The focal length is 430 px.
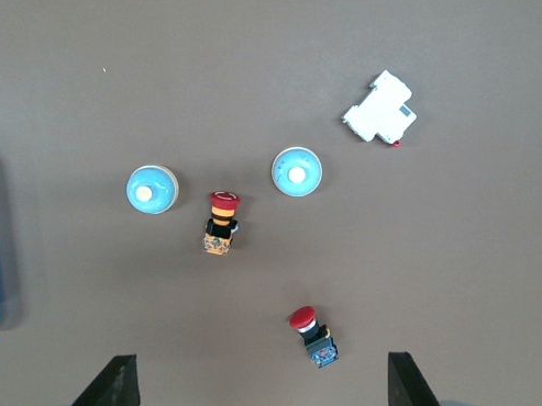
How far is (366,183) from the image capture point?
55.1cm

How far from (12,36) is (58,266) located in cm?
30.2

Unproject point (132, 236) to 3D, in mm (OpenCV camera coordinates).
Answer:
(-187, 46, 585)

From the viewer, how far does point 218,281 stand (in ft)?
1.94

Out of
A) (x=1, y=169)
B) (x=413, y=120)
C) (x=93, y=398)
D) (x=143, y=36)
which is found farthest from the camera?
(x=1, y=169)

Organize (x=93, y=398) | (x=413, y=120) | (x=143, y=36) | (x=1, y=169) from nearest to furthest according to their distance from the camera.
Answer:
(x=93, y=398) → (x=413, y=120) → (x=143, y=36) → (x=1, y=169)

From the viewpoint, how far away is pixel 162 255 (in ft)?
1.93

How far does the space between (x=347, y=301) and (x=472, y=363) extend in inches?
8.03

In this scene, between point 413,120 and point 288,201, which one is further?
point 288,201

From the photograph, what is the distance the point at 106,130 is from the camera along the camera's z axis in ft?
1.83

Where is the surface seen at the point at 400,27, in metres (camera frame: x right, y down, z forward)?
(0.158, -0.214, 0.511)

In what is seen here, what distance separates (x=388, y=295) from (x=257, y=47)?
37.0cm

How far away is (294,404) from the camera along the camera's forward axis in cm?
61.9

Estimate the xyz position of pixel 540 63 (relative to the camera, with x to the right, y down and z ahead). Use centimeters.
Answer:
(33.3, -17.3, 50.8)

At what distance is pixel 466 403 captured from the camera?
60.2 centimetres

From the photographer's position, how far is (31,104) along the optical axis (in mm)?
559

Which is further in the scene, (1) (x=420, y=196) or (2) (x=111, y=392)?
(1) (x=420, y=196)

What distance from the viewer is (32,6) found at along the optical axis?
21.07 inches

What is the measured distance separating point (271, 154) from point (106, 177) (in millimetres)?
220

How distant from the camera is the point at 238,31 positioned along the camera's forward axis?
0.53 meters

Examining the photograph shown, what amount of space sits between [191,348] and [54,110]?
37.1cm

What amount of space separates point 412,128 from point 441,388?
1.236 ft

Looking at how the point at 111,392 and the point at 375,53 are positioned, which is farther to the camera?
the point at 375,53
